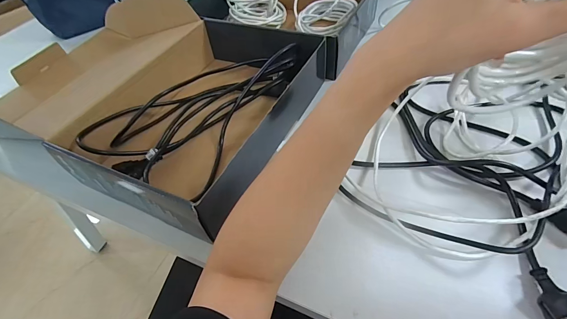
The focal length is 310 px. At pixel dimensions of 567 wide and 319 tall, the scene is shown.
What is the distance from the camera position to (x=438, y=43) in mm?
176

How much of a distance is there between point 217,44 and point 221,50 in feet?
0.041

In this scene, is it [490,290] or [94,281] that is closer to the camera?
[490,290]

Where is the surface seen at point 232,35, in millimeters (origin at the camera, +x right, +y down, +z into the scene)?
(-99, -237, 596)

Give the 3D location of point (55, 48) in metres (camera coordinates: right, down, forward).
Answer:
(-0.472, -0.228, 0.634)

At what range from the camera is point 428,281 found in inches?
11.63

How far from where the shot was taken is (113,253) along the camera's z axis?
4.110 ft

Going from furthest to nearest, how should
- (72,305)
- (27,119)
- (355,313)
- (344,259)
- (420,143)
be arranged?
(72,305) → (27,119) → (420,143) → (344,259) → (355,313)

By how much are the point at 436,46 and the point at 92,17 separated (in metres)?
0.835

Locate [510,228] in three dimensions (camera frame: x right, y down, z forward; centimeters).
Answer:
(23.7, 7.2, 32.4)

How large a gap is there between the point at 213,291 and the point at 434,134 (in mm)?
348

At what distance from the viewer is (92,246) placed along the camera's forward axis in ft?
3.938

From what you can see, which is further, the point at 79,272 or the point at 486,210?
the point at 79,272

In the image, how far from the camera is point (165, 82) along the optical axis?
0.519 metres

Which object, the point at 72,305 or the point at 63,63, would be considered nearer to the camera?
the point at 63,63

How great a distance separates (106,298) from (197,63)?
1131 mm

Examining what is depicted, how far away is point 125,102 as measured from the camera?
1.519ft

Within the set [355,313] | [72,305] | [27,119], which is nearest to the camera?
[355,313]

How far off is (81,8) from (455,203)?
2.836 feet

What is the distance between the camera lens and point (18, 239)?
134.7cm

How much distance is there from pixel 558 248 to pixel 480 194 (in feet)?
0.274

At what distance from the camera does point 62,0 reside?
0.694m

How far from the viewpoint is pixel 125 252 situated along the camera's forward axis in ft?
4.207
